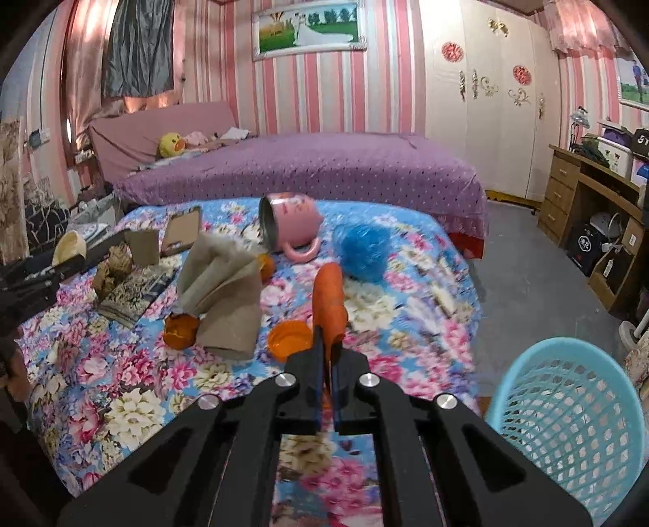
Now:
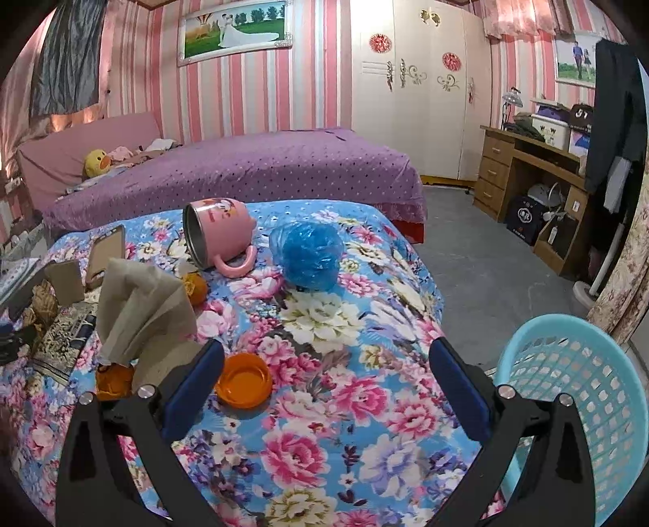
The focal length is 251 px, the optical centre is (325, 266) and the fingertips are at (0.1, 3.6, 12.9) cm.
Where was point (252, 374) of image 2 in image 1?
[300, 338]
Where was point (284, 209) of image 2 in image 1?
[349, 210]
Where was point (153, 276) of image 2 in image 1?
[234, 249]
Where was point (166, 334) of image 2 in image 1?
[233, 298]
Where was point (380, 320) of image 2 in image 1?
[412, 313]
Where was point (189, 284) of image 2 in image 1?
[260, 261]
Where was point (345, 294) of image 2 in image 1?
[388, 287]
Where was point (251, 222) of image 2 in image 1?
[319, 218]
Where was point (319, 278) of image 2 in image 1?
[368, 271]
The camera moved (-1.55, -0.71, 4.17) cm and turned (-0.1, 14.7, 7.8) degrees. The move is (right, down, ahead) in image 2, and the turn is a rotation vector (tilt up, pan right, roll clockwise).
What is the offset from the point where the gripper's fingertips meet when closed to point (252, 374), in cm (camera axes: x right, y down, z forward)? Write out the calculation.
In image 1: (300, 338)
Lens distortion: too large to triangulate
Depth by eye ≈ 15.8 cm
Right of the camera ≈ -5.0 cm
Down from the camera ≈ 7.6 cm
From the fingertips = (right, down, depth) - fingertips = (-5.0, 7.6, 15.8) - (0.1, 3.6, 12.9) = (-5.1, 4.0, 2.9) cm
If I closed now, would that point be between the fingertips? no
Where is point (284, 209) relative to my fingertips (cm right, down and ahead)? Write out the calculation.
In image 1: (349, 210)
Lens distortion: small
Corrected for the turn = (349, 210) rotated by (0.1, -14.7, -7.8) degrees = (276, 211)
Disparity in x = 276 - 284 = -8 px, too small to triangulate
Depth by eye ≈ 36.0 cm
Right of the camera ≈ -6.0 cm
Down from the camera ≈ -8.3 cm
From the fingertips = (right, down, depth) - fingertips = (-6.0, -8.3, 36.0) - (0.1, 3.6, 12.9) = (-6.1, -11.9, 23.1) cm
If I closed now, would that point be between the fingertips? no
